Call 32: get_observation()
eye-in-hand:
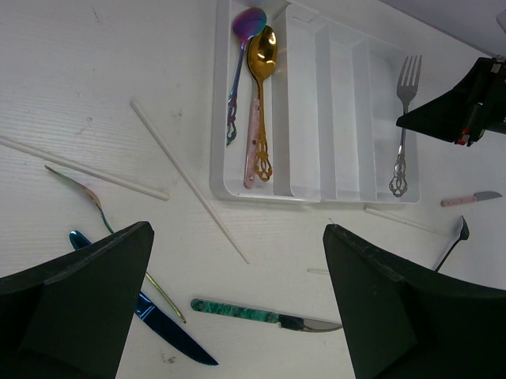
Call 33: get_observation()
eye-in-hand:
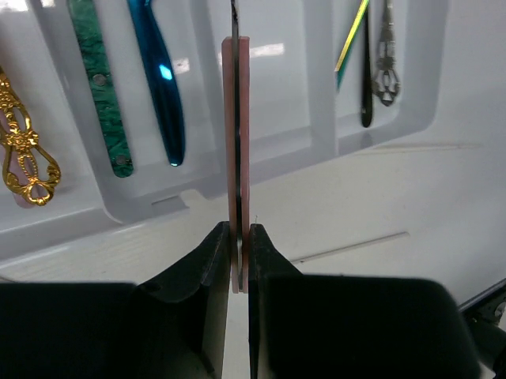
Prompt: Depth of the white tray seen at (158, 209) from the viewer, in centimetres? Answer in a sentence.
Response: Its depth is about 18.8 cm.

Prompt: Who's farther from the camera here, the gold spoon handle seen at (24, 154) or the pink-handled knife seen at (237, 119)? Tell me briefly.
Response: Farther: the gold spoon handle

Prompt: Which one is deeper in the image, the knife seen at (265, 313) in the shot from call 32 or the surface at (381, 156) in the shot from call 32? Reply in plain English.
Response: The surface at (381, 156) in the shot from call 32, I'd say.

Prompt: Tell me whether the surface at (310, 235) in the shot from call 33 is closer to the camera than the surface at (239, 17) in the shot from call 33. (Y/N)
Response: N

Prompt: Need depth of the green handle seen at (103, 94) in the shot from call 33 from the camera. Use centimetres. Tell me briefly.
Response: 17.0 cm, roughly.

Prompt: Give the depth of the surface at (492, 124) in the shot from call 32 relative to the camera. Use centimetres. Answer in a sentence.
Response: It's about 35.9 cm away.

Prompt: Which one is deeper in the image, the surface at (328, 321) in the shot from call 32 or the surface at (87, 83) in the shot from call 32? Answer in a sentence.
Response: It's the surface at (328, 321) in the shot from call 32.

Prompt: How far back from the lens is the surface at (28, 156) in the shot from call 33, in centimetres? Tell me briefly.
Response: Roughly 15.6 cm from the viewpoint.

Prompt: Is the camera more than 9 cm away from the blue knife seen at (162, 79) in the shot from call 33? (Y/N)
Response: Y

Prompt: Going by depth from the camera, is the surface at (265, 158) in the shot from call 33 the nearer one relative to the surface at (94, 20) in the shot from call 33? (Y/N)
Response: N

